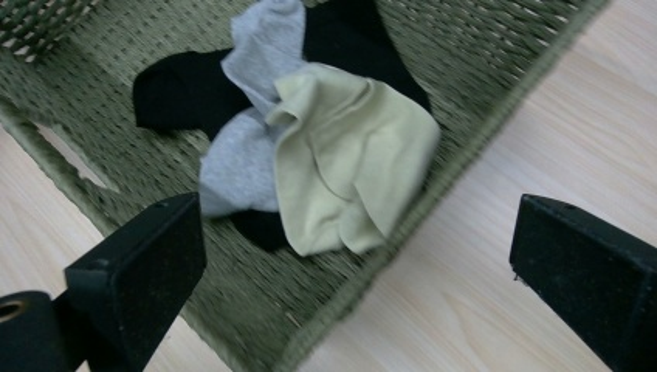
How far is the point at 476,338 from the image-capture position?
240 millimetres

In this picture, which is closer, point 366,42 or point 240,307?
point 240,307

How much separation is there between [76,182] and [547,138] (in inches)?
12.56

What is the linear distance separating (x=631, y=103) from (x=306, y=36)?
26.3 centimetres

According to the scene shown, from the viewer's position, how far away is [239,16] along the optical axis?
0.950 ft

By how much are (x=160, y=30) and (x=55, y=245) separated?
22.3 cm

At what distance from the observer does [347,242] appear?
252 mm

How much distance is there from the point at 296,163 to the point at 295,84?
57 mm

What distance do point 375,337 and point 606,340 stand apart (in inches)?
7.82

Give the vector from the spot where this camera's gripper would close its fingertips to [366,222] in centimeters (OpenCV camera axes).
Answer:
(1.9, 2.0, 13.2)

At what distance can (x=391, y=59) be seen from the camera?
0.279m

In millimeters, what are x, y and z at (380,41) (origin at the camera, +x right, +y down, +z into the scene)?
(45, -123, 285)

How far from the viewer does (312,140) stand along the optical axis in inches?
9.90

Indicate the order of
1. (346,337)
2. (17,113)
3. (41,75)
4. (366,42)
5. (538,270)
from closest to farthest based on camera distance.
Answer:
(538,270) < (17,113) < (346,337) < (366,42) < (41,75)

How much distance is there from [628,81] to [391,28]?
190 mm

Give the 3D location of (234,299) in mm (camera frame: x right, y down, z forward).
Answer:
(-65, 80, 235)

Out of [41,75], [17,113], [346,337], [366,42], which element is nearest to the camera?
[17,113]

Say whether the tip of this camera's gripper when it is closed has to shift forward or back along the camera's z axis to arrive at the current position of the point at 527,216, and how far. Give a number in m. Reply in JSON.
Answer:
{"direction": "back", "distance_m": 0.025}

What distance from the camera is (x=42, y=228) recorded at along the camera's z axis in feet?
1.000

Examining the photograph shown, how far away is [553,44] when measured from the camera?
0.490ft

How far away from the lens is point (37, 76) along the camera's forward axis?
319mm

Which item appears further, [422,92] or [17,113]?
[422,92]

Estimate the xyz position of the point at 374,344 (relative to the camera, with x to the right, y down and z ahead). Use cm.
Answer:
(3.4, 11.7, 24.8)

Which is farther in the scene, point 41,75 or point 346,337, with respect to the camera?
point 41,75

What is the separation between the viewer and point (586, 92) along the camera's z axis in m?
0.264

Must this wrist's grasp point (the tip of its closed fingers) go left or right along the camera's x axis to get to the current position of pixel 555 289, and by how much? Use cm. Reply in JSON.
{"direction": "right", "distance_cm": 4.6}

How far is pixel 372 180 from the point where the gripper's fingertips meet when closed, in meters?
0.128
